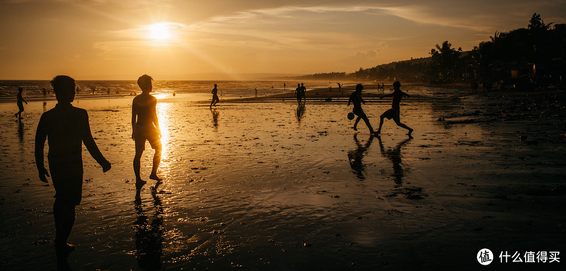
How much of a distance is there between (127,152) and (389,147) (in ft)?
26.9

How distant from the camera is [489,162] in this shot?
8414 mm

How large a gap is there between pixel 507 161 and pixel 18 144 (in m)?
15.9

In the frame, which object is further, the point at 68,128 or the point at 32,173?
the point at 32,173

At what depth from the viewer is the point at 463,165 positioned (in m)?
8.20

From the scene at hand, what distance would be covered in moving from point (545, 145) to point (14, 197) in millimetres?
13141

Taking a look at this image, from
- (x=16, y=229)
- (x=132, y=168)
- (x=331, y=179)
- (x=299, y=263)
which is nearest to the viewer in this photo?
(x=299, y=263)

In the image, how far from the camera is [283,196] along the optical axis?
632 centimetres

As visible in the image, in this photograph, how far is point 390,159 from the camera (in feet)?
30.2

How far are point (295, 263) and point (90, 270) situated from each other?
2257mm

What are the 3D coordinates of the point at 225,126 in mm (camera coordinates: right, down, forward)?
(-2822, -438, 17141)

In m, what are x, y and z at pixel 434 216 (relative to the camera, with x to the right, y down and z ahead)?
(2.22, 1.18, 5.10)

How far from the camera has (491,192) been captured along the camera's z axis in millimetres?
6113

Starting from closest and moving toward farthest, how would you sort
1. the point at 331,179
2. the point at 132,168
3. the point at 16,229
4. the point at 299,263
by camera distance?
the point at 299,263, the point at 16,229, the point at 331,179, the point at 132,168

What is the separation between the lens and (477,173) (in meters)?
7.45

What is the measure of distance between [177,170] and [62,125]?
4.18 meters

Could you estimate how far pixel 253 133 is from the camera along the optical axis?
47.2 feet

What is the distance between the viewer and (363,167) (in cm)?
838

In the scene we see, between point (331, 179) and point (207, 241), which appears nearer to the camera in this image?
point (207, 241)

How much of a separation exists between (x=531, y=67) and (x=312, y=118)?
49.6 metres

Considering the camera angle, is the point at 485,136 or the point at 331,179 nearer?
the point at 331,179

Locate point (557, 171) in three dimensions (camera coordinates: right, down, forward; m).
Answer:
(5.73, 0.74, 7.27)

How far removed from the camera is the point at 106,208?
5.80 meters
